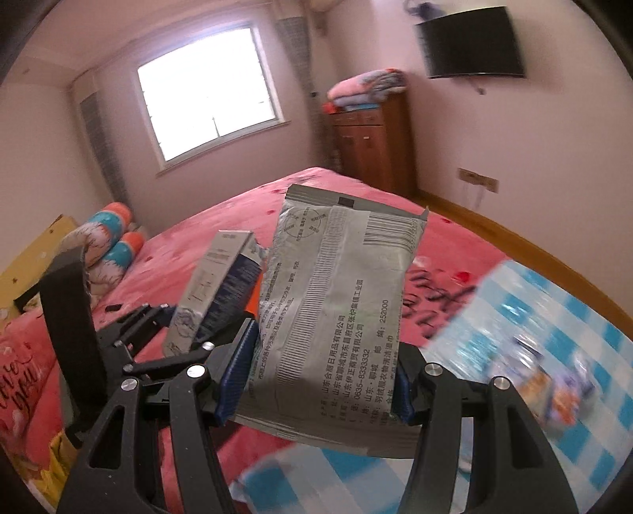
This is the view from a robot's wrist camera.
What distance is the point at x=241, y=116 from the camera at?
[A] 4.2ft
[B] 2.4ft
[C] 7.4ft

C

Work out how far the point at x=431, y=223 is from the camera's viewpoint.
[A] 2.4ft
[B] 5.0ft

A

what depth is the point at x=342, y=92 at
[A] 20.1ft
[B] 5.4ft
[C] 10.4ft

B

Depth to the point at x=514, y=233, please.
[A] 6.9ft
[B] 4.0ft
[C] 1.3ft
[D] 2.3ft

B

